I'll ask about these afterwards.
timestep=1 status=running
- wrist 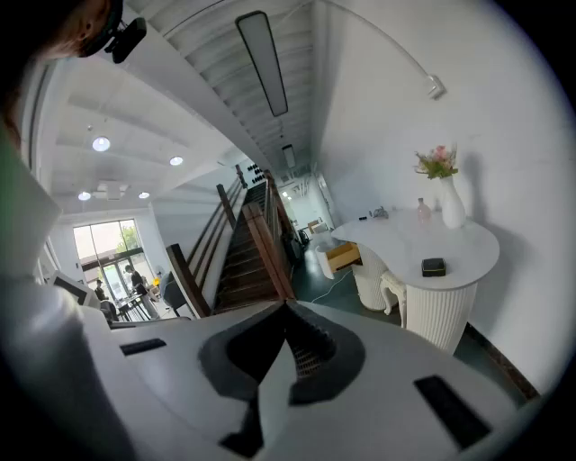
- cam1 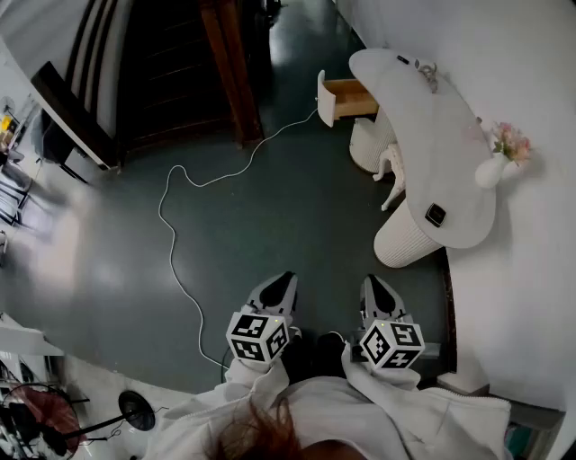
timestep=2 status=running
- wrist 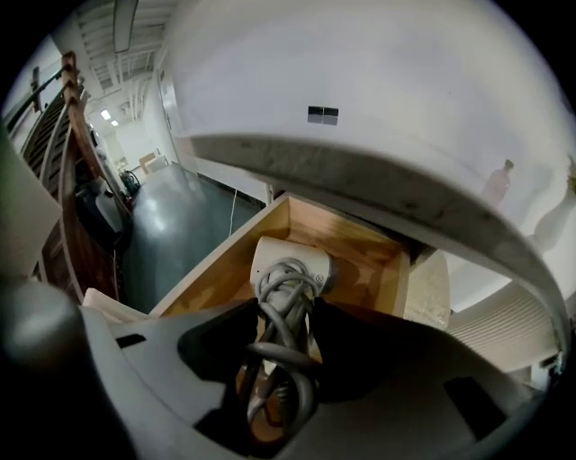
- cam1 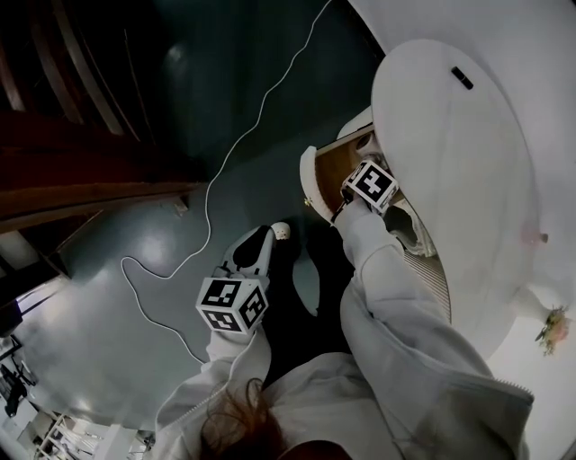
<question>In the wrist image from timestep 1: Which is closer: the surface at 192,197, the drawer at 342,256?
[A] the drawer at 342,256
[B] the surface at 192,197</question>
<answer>[A] the drawer at 342,256</answer>
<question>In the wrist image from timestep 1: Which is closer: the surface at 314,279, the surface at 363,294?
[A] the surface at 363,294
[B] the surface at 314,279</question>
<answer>[A] the surface at 363,294</answer>
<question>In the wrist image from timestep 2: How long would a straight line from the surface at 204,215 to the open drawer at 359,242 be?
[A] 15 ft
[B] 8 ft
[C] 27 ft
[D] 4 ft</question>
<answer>[D] 4 ft</answer>
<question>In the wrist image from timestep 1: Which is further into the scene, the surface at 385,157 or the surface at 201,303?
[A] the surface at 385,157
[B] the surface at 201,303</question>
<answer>[B] the surface at 201,303</answer>
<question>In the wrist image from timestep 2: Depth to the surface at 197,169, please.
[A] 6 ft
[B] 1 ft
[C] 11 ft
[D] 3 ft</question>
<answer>[A] 6 ft</answer>
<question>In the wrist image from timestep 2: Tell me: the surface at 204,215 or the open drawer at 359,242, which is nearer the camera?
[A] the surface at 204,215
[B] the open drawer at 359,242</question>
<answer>[B] the open drawer at 359,242</answer>
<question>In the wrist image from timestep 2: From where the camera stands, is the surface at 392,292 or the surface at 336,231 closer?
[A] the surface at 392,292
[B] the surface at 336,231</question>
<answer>[A] the surface at 392,292</answer>
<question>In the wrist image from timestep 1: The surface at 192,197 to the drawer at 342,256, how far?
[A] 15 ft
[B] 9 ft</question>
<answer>[B] 9 ft</answer>
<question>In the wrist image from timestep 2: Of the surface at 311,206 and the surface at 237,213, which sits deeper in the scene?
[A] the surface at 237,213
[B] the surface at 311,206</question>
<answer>[A] the surface at 237,213</answer>
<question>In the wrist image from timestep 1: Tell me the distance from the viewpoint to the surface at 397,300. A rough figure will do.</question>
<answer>3 ft</answer>
